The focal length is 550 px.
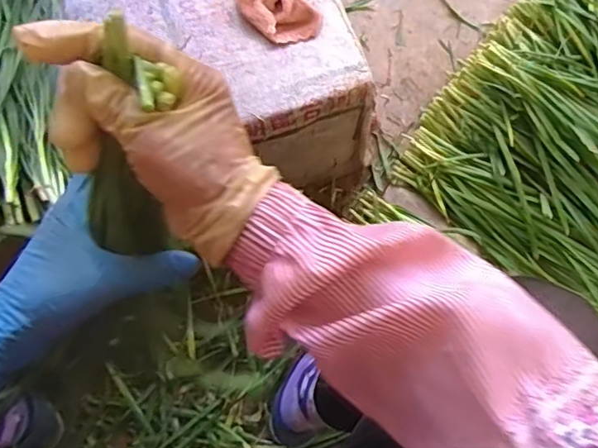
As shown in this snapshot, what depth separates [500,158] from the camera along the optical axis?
2.653ft

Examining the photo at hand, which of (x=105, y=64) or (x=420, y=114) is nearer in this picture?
(x=105, y=64)

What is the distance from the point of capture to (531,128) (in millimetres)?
795

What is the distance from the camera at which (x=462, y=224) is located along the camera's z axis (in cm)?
80.7

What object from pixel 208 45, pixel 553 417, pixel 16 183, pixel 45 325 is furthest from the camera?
pixel 208 45

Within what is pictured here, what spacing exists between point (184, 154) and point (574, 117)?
72.8cm

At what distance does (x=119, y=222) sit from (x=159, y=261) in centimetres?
3.7

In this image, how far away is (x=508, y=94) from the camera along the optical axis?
80.1 centimetres

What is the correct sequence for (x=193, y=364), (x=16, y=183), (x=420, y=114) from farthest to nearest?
(x=420, y=114) → (x=193, y=364) → (x=16, y=183)

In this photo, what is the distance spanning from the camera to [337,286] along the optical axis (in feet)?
0.868

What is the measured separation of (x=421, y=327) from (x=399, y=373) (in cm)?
2.9

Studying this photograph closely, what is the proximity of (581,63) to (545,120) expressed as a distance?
0.138m

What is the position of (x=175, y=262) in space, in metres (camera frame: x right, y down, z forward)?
(-0.075, 0.023, 0.345)

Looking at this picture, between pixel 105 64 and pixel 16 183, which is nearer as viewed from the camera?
pixel 105 64

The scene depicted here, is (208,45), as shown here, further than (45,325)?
Yes

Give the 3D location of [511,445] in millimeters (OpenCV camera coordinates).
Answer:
(96, 98, 246)

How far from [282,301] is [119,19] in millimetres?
148

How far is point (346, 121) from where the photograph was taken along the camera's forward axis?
0.678 m

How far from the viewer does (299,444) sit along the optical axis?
711 mm

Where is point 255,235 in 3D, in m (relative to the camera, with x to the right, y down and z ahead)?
(-0.020, 0.005, 0.272)

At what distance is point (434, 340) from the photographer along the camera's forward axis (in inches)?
10.22

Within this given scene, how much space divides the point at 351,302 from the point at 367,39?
2.551 ft

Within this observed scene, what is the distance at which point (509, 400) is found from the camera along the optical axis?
0.249 meters
